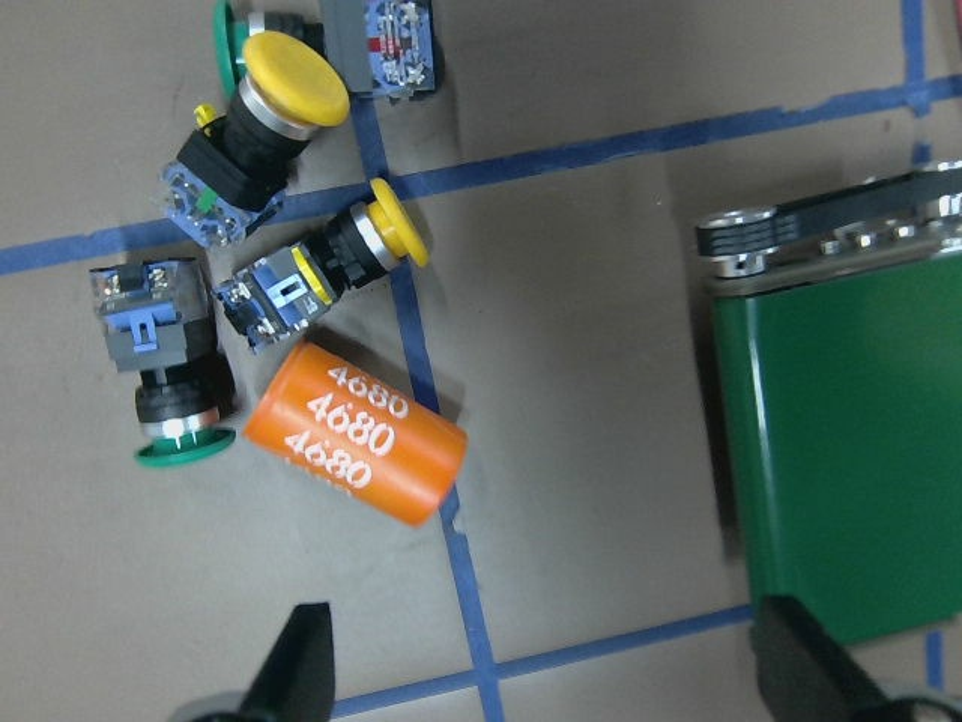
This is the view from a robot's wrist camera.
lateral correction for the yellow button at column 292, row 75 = left
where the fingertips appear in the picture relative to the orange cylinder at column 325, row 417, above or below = below
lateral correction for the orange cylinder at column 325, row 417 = left
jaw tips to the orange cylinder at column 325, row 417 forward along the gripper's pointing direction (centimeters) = 10.7
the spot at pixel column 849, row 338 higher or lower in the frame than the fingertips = higher
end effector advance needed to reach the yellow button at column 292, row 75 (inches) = 3.2
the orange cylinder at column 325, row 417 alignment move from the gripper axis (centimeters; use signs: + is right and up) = [-7.4, 2.5]
